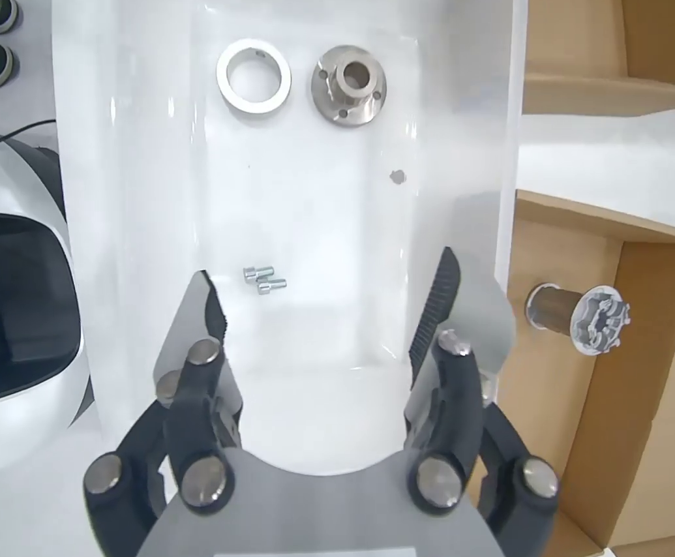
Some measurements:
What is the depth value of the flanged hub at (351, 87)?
Roughly 20.8 centimetres from the viewpoint.

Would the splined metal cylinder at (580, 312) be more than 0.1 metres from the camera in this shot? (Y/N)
Y

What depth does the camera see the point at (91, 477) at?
Around 7.1 centimetres.

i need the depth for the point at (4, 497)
It's 63.8 centimetres away.

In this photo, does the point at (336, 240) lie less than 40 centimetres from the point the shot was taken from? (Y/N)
Y

